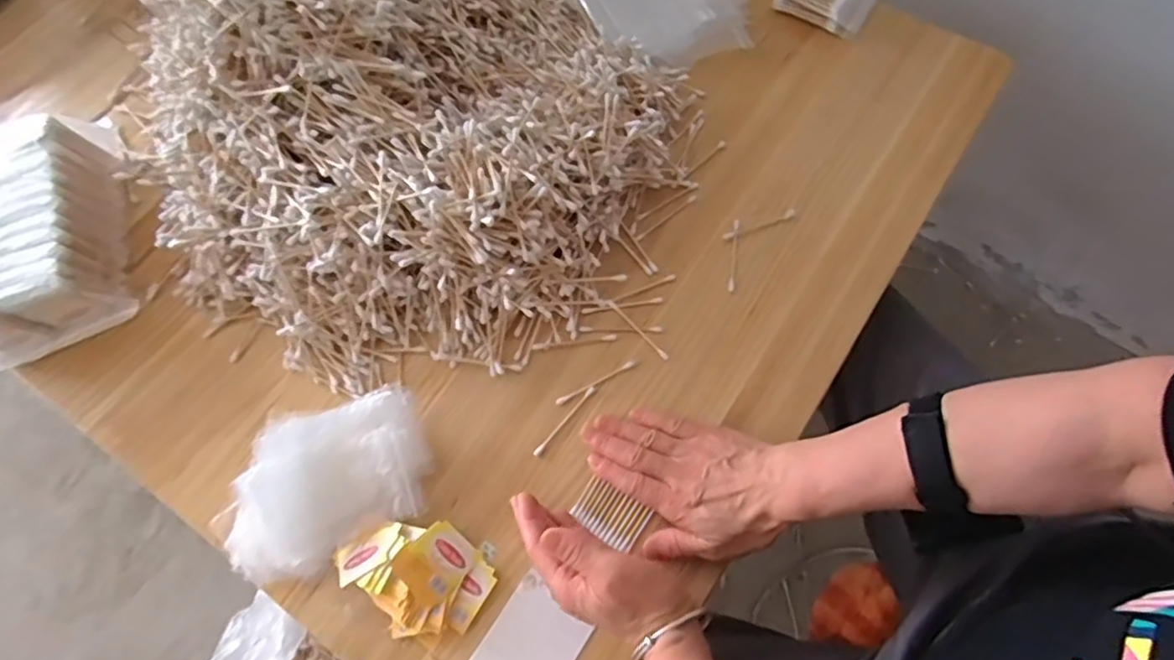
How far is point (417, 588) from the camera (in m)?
0.441
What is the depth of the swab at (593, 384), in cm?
51.2
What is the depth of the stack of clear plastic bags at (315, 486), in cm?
47.4
